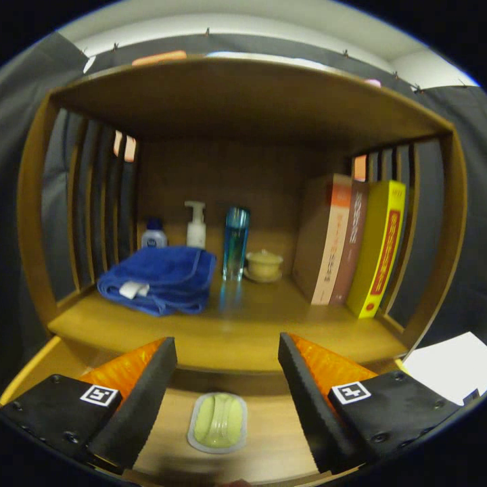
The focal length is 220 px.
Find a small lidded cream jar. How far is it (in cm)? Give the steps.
Pixel: (264, 265)
Endpoints: (246, 265), (281, 267)
Size in pixels = √((281 - 246)² + (267 - 265)²) = 35 px
True size ≈ 7.8 cm
Distance = focal length × true size / size in pixels = 220 × 7.8 / 35 = 49.0 cm
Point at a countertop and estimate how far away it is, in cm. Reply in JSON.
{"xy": [232, 331], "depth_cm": 30.0}
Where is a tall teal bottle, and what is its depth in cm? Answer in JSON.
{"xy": [235, 242], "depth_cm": 49.0}
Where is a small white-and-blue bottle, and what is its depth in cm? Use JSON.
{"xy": [154, 235], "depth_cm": 50.6}
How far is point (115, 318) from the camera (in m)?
0.294
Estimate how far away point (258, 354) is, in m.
0.250
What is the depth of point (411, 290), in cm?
77.5
